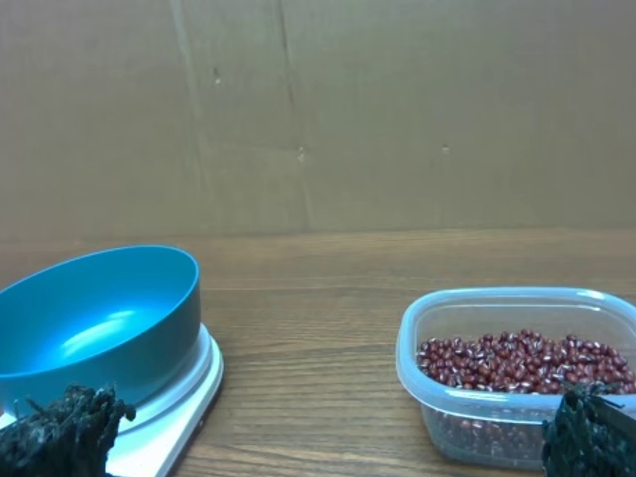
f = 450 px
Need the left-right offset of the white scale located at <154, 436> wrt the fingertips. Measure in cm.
left: 12.6

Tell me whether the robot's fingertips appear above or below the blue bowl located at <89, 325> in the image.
below

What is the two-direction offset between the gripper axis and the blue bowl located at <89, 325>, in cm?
left: 22.1; down: 15.6

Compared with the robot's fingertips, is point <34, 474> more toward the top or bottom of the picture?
bottom

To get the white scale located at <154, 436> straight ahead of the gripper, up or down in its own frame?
down

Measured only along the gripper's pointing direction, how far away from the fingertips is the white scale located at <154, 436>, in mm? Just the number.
153

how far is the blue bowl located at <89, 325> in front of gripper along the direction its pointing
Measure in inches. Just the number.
10.2

